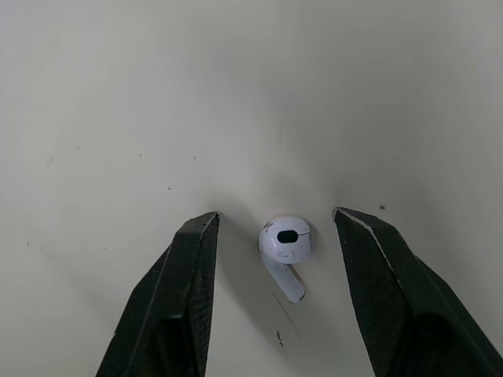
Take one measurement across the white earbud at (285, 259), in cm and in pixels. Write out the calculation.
True span ≈ 1.5 cm
Edges: (262, 259), (306, 259)
Apparent span = 306 - 262 = 44 px
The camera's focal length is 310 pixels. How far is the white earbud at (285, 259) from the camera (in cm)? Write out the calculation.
Distance = focal length × true span / apparent span = 310 × 1.5 / 44 = 10.6 cm
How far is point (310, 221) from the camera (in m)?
0.104
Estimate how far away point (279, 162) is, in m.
0.101
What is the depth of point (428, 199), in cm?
10.1
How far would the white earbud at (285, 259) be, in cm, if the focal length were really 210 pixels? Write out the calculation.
Distance = focal length × true span / apparent span = 210 × 1.5 / 44 = 7.2 cm
